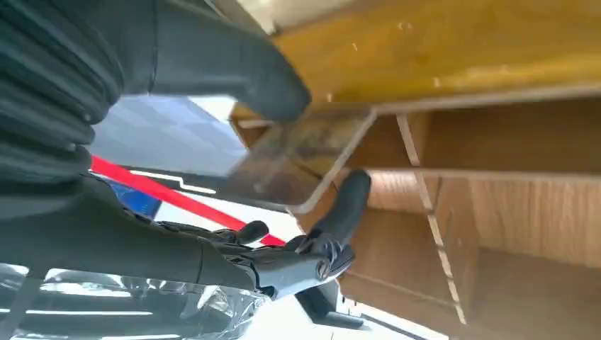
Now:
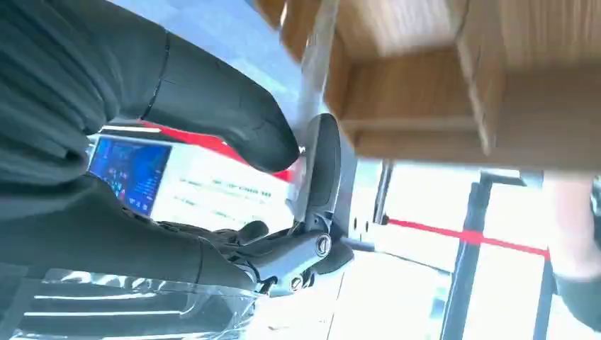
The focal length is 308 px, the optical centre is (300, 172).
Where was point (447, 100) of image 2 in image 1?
[425, 268]
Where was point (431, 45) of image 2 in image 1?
[412, 208]
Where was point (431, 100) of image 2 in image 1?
[411, 264]
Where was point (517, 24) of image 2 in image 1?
[487, 214]
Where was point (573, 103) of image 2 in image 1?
[540, 291]
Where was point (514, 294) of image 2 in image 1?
out of view
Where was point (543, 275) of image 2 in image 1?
out of view
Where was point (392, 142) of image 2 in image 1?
[374, 286]
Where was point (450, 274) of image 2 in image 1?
out of view
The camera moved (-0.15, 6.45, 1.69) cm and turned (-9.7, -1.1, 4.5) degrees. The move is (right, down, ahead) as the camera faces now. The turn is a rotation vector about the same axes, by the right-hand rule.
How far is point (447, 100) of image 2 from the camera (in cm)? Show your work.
Match in image 1: (425, 268)
Lens distortion: small
With the camera's turn undone = (425, 268) rotated by (9.7, 1.1, -4.5) degrees = (432, 204)
Shift in y = 204 - 100 = 104 px
Pixels from centre = 204 - 172 = 32 px
Depth = (focal length · move down - pixels from centre · move ahead) / shift = (308 · 6.45 - 32 · 1.69) / 104 = (1986.6 - 54.08) / 104 = 1932.52 / 104 = 18.6 cm
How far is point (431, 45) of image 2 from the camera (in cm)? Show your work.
Match in image 1: (412, 208)
Lens distortion: small
With the camera's turn undone = (412, 208) rotated by (9.7, 1.1, -4.5) degrees = (419, 147)
Shift in y = 147 - 45 = 102 px
Pixels from centre = 147 - 172 = -25 px
Depth = (focal length · move down - pixels from centre · move ahead) / shift = (308 · 6.45 - (-25) · 1.69) / 102 = (1986.6 - (-42.25)) / 102 = 2028.85 / 102 = 19.9 cm
